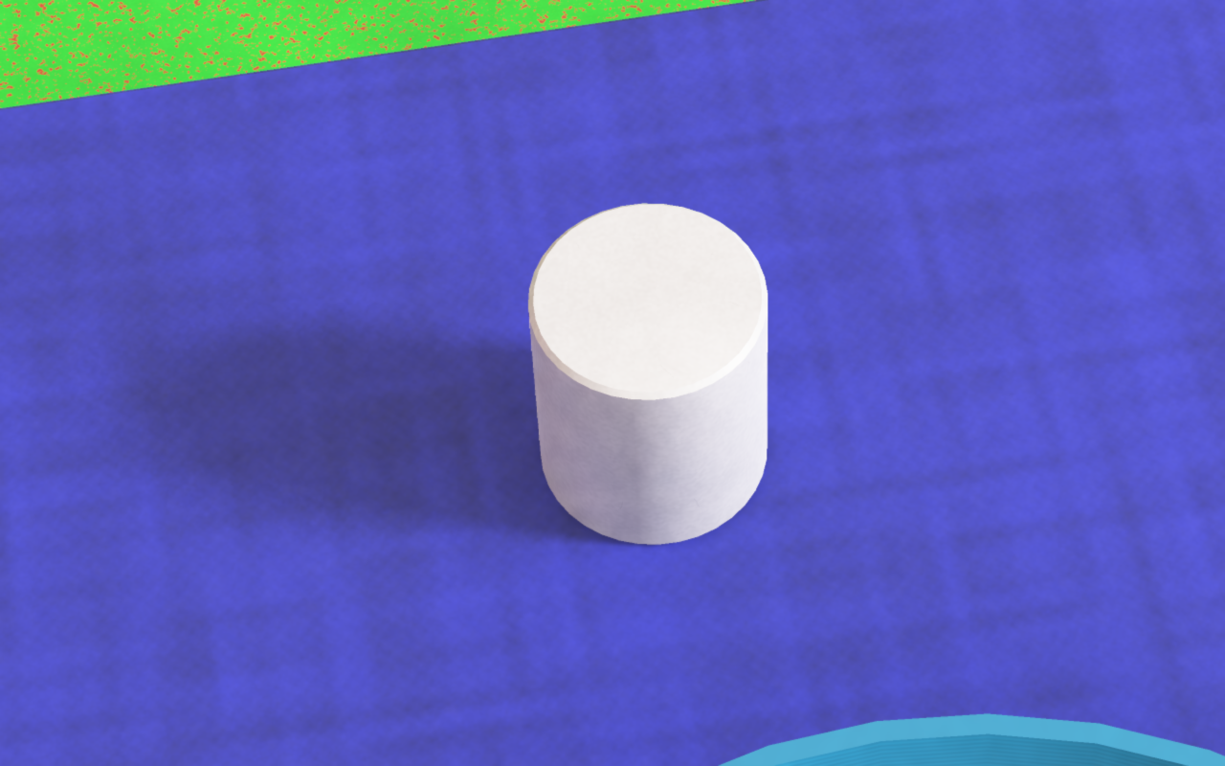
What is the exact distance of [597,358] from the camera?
54.8cm

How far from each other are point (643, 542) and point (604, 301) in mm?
42

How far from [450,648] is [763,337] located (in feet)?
0.215

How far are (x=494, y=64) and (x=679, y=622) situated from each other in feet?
0.355

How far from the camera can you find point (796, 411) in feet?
1.935

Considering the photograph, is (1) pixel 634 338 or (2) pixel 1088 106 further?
(2) pixel 1088 106

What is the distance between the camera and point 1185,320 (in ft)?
1.958

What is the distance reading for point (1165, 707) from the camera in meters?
0.560

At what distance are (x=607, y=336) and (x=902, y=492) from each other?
5.9 cm

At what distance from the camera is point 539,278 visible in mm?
556

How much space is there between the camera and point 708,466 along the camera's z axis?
56.3cm

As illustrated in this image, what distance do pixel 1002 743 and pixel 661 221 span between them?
0.318 ft

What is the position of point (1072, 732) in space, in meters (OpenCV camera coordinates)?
(0.060, 0.046, 0.509)

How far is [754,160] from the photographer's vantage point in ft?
2.022

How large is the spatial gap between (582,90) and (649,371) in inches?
3.61

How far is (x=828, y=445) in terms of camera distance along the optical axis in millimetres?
586

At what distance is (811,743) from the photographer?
1.672ft

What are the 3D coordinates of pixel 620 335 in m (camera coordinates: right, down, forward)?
(0.001, -0.007, 0.550)

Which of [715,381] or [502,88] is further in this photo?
[502,88]

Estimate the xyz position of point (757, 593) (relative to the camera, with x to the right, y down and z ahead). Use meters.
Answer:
(0.021, 0.031, 0.572)
